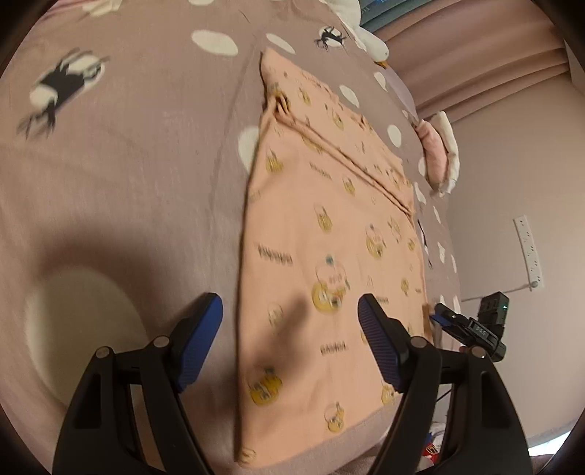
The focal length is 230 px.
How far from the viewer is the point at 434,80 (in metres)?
0.967

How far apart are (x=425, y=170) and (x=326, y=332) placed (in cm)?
73.9

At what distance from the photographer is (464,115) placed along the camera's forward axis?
1107 mm

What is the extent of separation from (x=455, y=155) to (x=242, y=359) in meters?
0.823

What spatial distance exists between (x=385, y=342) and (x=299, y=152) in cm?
19.9

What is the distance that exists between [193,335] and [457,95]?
1840mm

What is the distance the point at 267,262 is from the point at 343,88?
47.7cm

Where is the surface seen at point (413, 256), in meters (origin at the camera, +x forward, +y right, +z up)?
(0.371, 0.222, -0.032)

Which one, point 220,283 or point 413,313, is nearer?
point 220,283

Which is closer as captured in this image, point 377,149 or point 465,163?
point 377,149

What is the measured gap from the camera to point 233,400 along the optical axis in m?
0.103

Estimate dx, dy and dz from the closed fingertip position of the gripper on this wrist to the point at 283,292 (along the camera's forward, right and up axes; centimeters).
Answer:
(2.3, -0.7, -0.2)

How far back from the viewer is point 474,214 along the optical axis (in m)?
0.995

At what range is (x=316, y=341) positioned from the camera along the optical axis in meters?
0.157

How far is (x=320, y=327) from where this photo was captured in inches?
6.50

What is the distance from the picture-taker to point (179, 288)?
0.111m

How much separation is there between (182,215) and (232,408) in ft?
0.393

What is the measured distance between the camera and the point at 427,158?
642 millimetres

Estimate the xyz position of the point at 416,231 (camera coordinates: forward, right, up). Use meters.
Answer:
(0.436, 0.269, 0.016)

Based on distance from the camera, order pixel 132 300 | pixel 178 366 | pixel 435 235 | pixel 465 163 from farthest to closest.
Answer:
pixel 465 163, pixel 435 235, pixel 132 300, pixel 178 366

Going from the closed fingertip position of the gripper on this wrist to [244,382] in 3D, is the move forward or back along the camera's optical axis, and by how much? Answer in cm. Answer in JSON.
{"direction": "back", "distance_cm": 2.1}

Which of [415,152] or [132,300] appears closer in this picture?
[132,300]

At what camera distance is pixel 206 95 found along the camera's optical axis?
0.166 m

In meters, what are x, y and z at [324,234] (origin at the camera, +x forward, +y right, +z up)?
(0.206, 0.029, 0.004)

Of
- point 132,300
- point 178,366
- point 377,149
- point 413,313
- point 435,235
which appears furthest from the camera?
point 435,235

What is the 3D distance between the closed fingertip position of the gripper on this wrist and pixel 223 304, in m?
0.041

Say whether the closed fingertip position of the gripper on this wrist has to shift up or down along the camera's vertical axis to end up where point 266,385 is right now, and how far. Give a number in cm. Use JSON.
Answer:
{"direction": "down", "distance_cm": 5.6}
